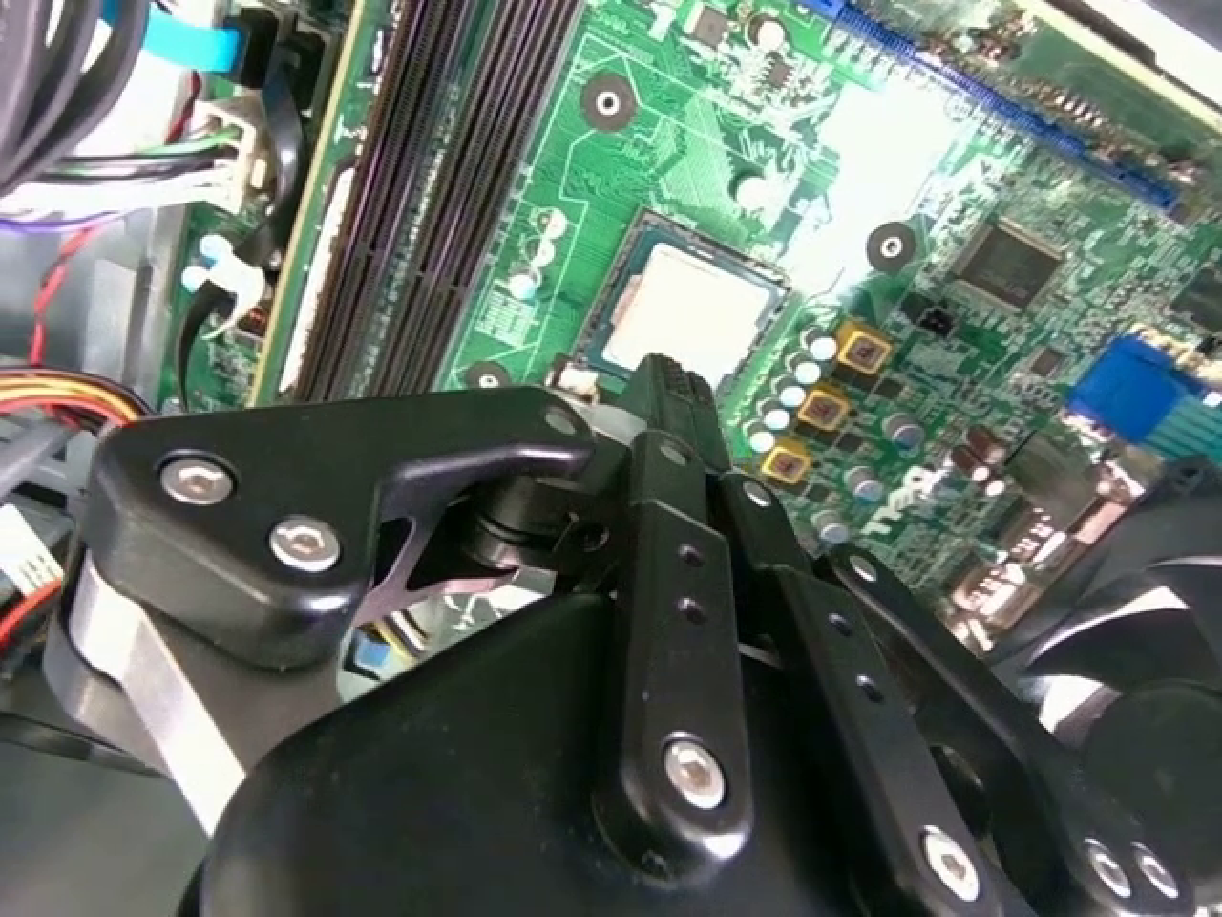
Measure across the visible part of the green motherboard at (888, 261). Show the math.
True size ~ 15.6 cm
Opposite edges: (538, 120), (1101, 348)
Size in the image = sqrt((1101 - 538)**2 + (348 - 120)**2) = 607 px
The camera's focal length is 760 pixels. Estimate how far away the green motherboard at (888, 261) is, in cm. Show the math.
Depth = focal length * true size / size in the image = 760 * 15.6 / 607 = 19.5 cm
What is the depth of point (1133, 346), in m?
0.193
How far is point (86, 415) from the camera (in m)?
0.190
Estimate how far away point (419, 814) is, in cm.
5.7
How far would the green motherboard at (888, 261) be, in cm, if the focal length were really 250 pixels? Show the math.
Depth = focal length * true size / size in the image = 250 * 15.6 / 607 = 6.4 cm
